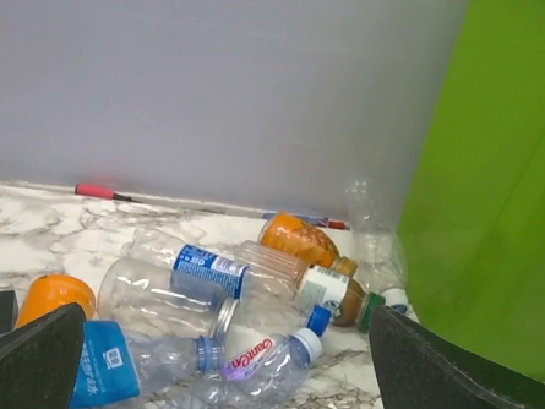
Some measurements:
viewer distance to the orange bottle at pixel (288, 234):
56.5 cm
